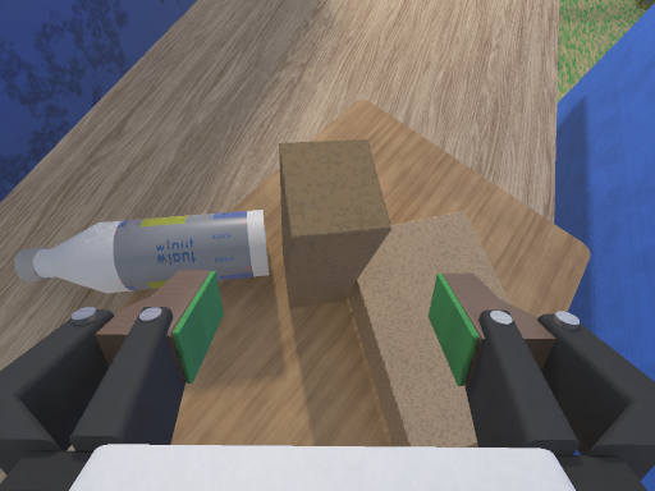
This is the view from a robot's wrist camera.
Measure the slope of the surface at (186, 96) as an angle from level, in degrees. approx. 0 deg
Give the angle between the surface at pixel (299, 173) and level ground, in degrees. approx. 0 deg
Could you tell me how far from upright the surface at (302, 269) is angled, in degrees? approx. 0 deg
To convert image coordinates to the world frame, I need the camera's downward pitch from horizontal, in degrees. approx. 65 deg
